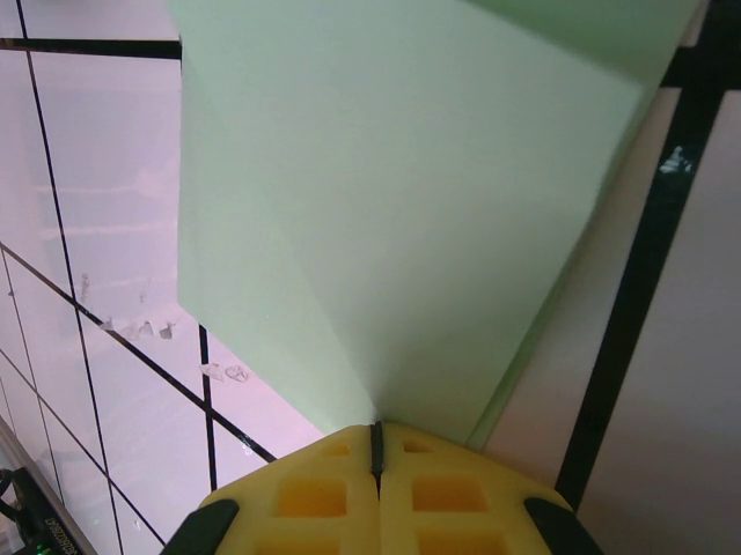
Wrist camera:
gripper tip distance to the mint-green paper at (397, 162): 5.7 centimeters
